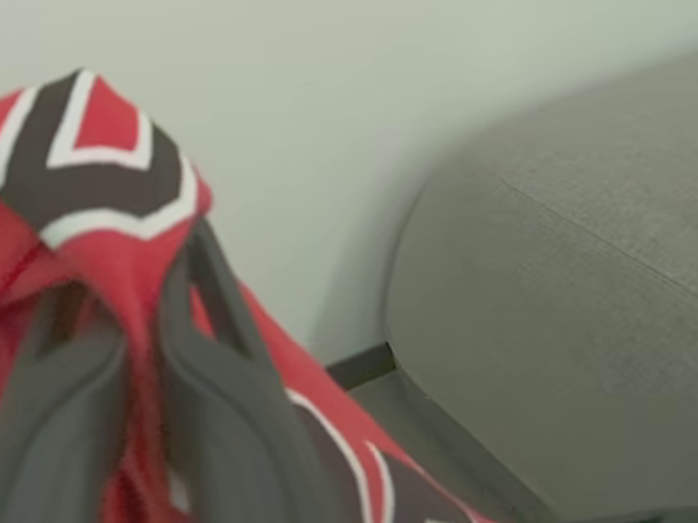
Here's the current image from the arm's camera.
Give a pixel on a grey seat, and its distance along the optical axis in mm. [637, 289], 618 millimetres
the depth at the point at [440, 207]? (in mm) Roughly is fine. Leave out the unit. 734
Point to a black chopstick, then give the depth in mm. Not in frame
